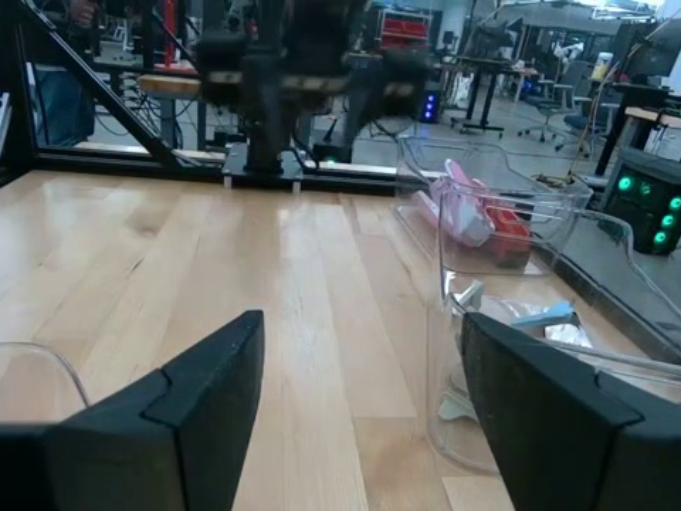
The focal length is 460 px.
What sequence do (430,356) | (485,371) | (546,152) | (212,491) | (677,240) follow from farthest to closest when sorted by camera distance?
(546,152) > (677,240) > (430,356) > (485,371) > (212,491)

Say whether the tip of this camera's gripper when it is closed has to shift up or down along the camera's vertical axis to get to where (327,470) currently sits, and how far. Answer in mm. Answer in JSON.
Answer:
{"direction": "down", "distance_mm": 108}

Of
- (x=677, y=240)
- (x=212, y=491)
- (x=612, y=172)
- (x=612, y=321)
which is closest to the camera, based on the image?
(x=212, y=491)

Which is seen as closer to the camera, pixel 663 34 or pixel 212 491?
pixel 212 491

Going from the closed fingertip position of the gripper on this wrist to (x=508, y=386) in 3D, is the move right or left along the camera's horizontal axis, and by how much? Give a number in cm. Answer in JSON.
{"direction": "right", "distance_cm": 2.4}

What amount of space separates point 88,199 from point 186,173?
0.153 m

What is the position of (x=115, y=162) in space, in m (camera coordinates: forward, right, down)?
(0.686, -0.344, -0.142)

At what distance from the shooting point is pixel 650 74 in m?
3.591

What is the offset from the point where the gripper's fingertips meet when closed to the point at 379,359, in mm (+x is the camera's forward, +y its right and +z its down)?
(261, 24, 65)

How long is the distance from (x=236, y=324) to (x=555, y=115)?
16.470 feet

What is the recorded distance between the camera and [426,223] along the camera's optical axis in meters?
0.649

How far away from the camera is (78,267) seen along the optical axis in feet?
1.431

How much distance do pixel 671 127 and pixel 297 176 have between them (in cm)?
338.1

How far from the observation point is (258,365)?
9.8 centimetres

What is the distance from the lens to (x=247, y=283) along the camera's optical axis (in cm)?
45.3

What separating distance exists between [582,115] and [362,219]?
454.6 centimetres

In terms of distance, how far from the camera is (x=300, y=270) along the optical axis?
1.604ft

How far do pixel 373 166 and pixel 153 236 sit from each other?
1.420ft

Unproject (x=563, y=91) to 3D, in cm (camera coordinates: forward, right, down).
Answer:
(435.8, 209.2, -153.9)

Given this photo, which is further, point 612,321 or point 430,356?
point 612,321

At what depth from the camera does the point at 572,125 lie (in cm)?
443.7

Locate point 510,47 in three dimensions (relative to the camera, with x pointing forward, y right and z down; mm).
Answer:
(4253, 1554, -1912)

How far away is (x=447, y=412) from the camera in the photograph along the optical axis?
1.069 ft

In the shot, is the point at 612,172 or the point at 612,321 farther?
the point at 612,172

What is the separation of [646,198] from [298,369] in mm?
3450

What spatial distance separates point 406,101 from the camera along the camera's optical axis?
398mm

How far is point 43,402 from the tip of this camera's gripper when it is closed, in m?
0.268
